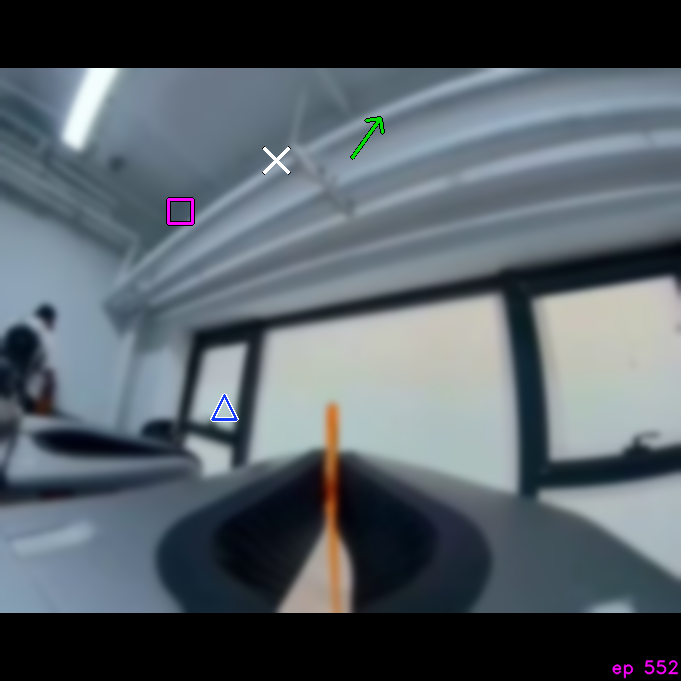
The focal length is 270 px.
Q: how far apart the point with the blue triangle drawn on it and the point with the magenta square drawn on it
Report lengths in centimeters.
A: approximately 226 centimeters
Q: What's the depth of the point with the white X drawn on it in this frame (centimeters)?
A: approximately 180 centimeters
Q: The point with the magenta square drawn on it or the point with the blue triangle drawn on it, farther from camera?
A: the point with the magenta square drawn on it
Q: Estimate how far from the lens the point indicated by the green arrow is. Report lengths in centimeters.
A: approximately 69 centimeters
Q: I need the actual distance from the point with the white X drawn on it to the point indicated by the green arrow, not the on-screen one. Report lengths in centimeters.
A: approximately 146 centimeters
